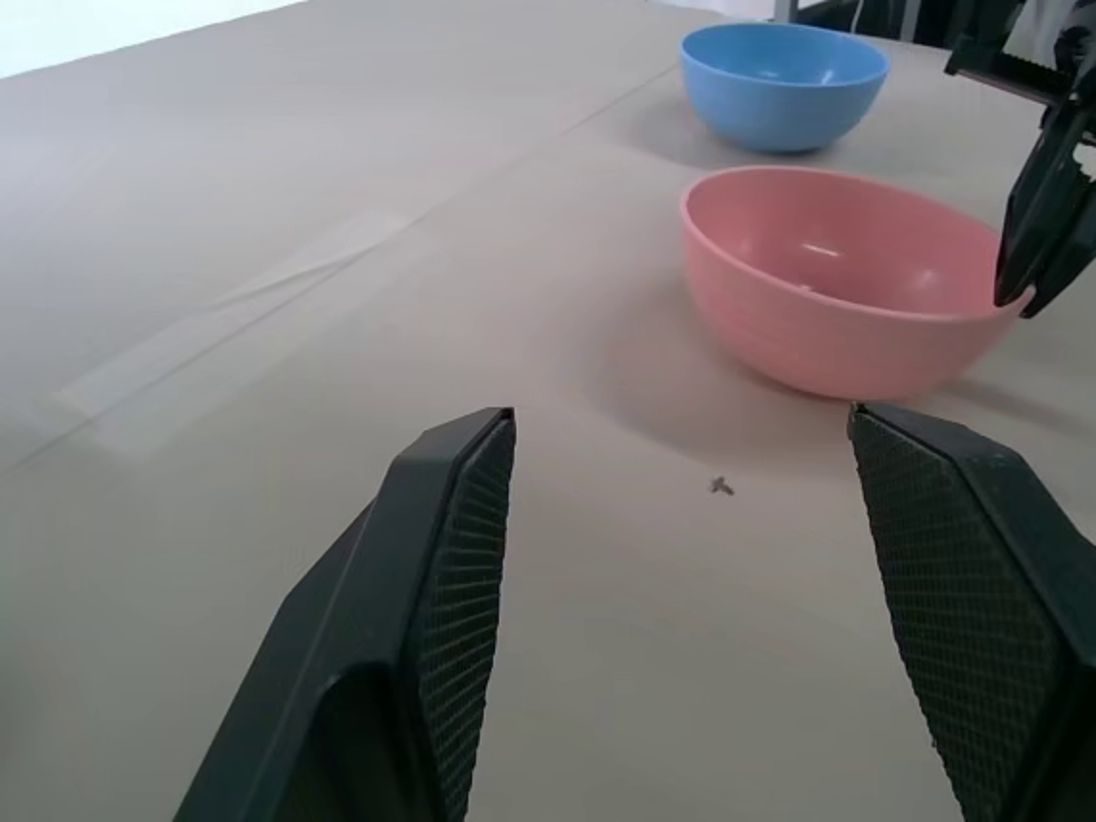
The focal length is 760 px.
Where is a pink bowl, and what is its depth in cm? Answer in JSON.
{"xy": [847, 285], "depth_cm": 34.5}
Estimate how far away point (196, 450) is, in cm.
28.2
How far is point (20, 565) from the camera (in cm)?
24.1
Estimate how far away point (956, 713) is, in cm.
7.3
